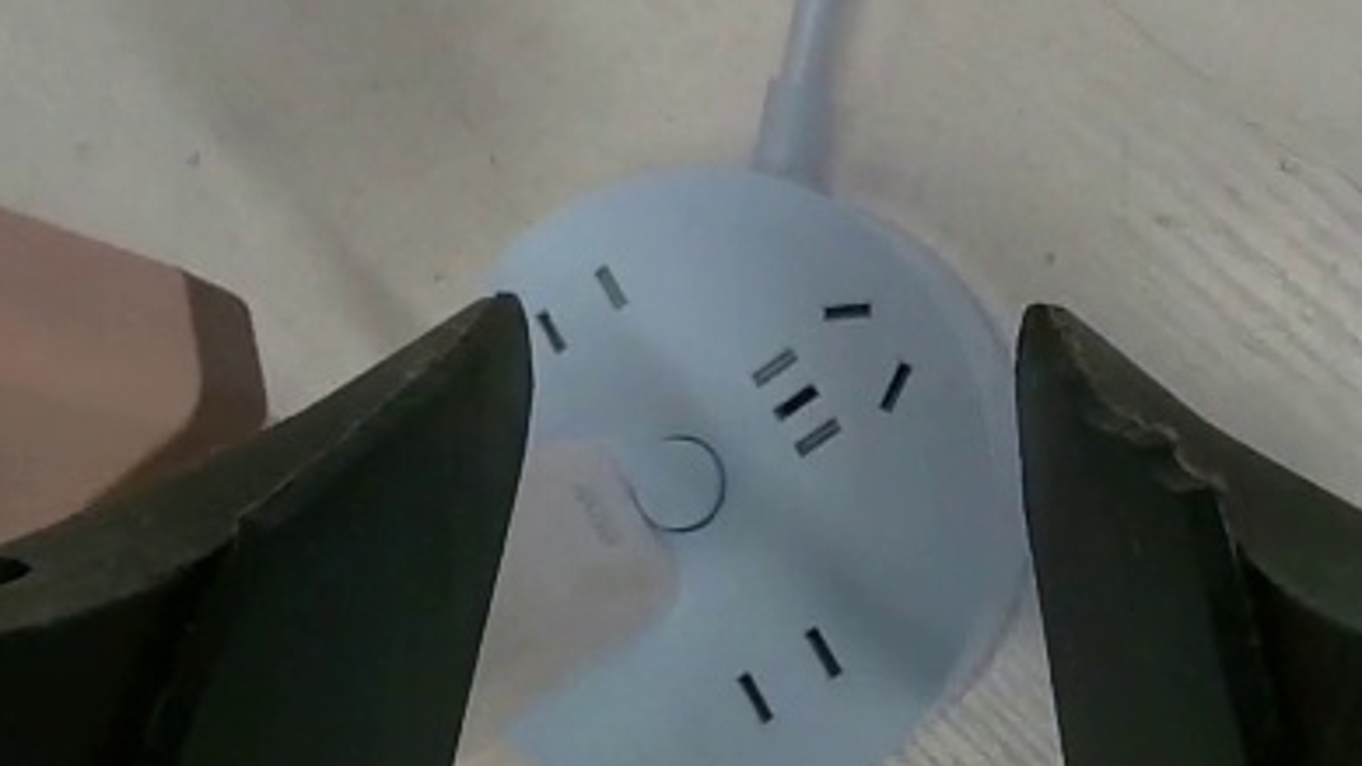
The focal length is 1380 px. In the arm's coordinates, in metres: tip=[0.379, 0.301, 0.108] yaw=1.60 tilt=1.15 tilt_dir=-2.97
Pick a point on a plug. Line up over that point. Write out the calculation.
Plug: pixel (40, 355)
Where the gripper would land: (909, 389)
Offset right in the image ≈ -0.083 m
Offset up in the image ≈ -0.002 m
Image right, in the arm's axes = (cos(yaw), sin(yaw)) = (cos(1.60), sin(1.60)) = (-0.029, 1.000)
Image up, in the arm's axes = (-sin(yaw), cos(yaw)) = (-1.000, -0.029)
Move = offset right × image right + offset up × image up = -0.083 × (-0.029, 1.000) + (-0.002) × (-1.000, -0.029) = (0.004, -0.083) m
Goal = tip + move = (0.379, 0.301) + (0.004, -0.083) = (0.383, 0.218) m
Distance to move = √(0.004² + (-0.083)²) = 0.083 m
Lined up before moving (within 0.02 m)? 0.083 ≥ 0.02, so no
